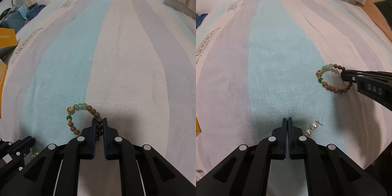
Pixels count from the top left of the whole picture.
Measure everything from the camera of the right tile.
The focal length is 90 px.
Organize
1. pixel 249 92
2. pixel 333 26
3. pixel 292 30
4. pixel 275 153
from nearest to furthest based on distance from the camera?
pixel 275 153
pixel 249 92
pixel 292 30
pixel 333 26

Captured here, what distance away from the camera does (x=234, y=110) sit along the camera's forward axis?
128 mm

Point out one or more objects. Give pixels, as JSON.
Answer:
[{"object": "bracelet", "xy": [326, 84]}, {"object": "short pearl strand", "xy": [311, 129]}]

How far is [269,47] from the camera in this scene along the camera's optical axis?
174mm

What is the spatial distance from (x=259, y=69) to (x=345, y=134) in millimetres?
191

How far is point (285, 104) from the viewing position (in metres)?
0.142

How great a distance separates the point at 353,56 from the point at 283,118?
0.778 feet

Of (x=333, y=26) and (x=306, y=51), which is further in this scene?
(x=333, y=26)

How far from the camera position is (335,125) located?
13.9 centimetres

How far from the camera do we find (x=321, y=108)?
0.145m

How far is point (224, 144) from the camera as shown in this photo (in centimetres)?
10.8

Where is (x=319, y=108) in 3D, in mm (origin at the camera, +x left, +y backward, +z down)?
(-42, -145, 16)

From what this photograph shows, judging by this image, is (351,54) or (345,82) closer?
(345,82)

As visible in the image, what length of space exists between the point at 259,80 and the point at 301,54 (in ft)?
0.323

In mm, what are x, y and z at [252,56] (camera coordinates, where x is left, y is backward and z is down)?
(84, -164, -87)

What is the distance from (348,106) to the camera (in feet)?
0.492

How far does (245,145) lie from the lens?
64 millimetres
